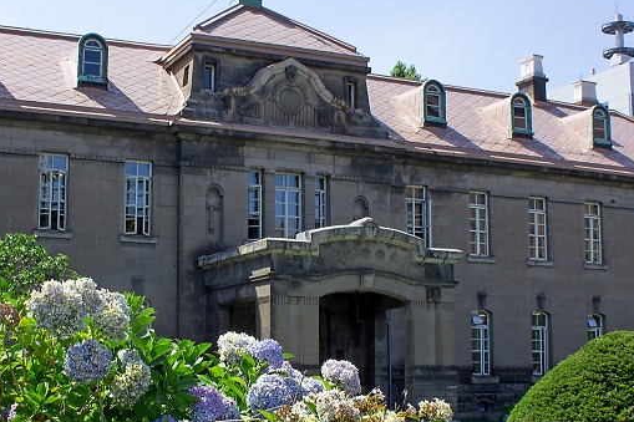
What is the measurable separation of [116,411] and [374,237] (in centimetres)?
2046

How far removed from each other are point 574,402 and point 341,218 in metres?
11.4

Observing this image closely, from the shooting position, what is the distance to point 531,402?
66.5 feet

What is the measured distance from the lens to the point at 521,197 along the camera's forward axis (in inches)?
1323

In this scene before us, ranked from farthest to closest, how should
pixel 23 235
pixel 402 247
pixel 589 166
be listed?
pixel 589 166 > pixel 402 247 > pixel 23 235

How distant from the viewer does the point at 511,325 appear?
32626mm

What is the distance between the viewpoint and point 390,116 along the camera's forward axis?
3324cm

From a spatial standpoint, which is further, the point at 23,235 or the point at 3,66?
the point at 3,66

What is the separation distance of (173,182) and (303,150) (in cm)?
416

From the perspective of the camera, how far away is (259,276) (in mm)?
23580

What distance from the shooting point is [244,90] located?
2819cm

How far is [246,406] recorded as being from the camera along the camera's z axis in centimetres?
481

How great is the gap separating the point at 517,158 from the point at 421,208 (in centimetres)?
432

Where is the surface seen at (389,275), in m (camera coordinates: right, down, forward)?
(1.86, 1.68, 24.89)

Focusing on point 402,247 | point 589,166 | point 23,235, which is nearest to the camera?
point 23,235

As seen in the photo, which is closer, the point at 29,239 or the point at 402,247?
the point at 29,239

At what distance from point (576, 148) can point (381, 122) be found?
28.8 feet

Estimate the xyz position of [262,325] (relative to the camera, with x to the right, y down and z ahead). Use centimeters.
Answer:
(-135, 282, 2338)

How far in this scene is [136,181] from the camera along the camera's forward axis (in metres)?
27.1

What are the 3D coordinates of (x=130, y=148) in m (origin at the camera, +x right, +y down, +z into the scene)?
(-5.31, -1.77, 26.95)

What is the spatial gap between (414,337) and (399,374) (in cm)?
349

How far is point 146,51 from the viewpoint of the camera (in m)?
32.2

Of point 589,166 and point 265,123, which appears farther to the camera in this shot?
point 589,166
